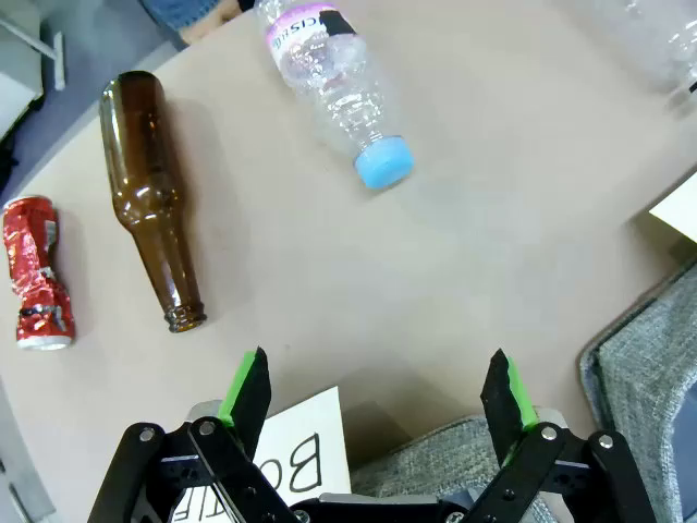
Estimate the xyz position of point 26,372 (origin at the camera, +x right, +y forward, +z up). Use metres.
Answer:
(-0.317, 0.286, -0.103)

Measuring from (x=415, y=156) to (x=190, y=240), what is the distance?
0.545ft

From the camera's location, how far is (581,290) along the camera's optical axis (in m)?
0.222

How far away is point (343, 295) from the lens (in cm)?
24.6

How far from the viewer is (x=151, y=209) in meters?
0.231

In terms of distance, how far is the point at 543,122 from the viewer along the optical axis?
0.236 metres

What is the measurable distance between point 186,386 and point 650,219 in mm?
349

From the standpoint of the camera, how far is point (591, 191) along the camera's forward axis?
0.743 feet

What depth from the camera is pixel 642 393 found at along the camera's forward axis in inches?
5.69

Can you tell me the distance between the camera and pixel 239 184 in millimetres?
264

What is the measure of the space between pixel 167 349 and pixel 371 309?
15.0cm

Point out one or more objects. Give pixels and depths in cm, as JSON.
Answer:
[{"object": "brown bottle", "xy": [154, 196], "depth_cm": 23.0}, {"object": "table", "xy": [490, 218], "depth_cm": 23.6}]

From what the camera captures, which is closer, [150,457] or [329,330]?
[150,457]

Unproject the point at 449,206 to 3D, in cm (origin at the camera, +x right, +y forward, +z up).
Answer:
(6.3, 24.1, 3.8)

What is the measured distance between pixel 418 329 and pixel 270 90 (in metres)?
0.198

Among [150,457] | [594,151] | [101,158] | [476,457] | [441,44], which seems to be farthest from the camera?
[101,158]

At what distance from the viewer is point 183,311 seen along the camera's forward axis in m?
0.236

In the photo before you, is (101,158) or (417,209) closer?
(417,209)
